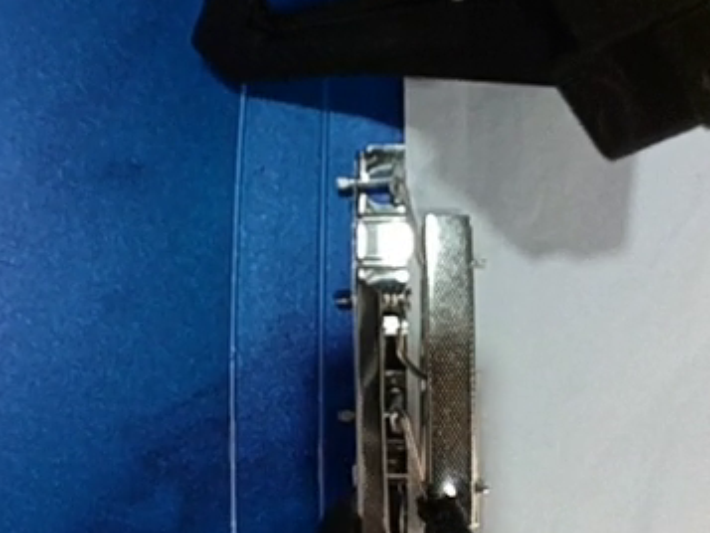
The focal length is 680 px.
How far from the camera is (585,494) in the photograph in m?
0.140

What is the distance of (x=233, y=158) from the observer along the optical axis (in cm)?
14.3

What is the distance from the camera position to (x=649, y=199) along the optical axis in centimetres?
14.7

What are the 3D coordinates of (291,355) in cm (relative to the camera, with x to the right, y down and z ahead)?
(-1.3, 1.8, 14.0)

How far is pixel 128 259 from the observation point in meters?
0.140

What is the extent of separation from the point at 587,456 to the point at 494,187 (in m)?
0.064

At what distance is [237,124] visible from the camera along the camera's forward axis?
0.144m

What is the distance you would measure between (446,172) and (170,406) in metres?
0.077

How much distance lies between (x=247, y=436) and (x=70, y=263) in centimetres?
5.3

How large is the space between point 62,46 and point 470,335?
112 millimetres

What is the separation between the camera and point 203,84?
0.144m

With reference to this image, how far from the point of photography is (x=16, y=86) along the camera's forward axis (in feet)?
0.462

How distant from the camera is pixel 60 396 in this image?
13.6 cm

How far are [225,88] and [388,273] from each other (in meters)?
0.055

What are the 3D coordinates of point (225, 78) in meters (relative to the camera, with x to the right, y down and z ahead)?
(-0.029, -0.041, 0.145)

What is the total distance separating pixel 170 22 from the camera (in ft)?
0.476

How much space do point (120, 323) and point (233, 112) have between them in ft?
0.170

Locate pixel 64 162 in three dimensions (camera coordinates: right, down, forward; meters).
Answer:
(-0.065, -0.022, 0.140)
